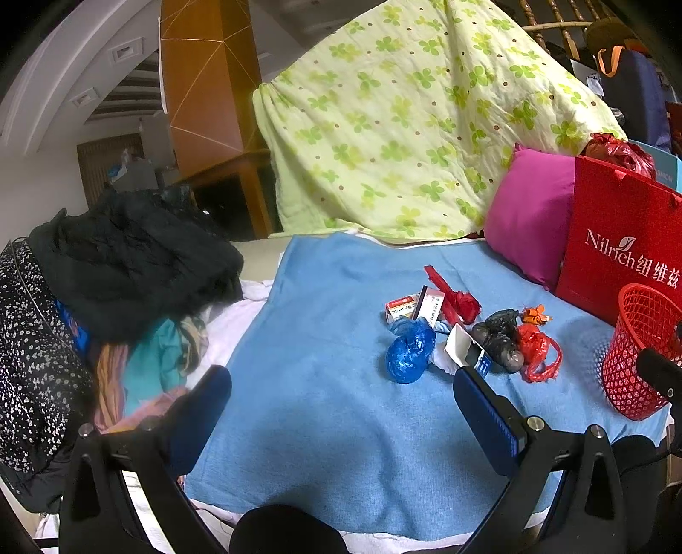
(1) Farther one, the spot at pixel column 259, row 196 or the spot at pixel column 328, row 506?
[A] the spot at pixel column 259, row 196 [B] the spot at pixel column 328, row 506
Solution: A
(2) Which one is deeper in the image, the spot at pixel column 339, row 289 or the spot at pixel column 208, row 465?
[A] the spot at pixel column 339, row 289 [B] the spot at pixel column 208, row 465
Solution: A
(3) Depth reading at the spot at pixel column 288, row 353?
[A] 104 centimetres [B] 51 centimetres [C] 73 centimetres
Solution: B
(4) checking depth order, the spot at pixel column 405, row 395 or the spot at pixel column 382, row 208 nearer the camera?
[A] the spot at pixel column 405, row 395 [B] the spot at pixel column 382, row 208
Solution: A
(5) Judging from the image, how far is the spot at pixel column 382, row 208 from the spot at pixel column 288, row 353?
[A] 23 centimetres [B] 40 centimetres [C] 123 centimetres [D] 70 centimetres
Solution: D
